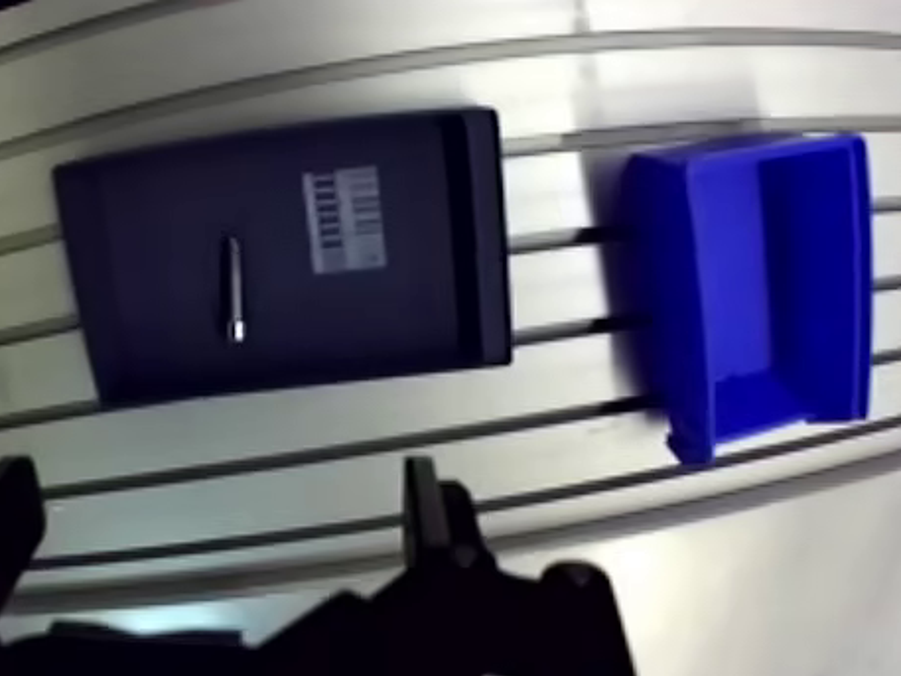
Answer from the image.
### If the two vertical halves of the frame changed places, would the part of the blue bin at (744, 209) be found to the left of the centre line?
yes

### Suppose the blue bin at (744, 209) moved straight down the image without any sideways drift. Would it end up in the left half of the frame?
no

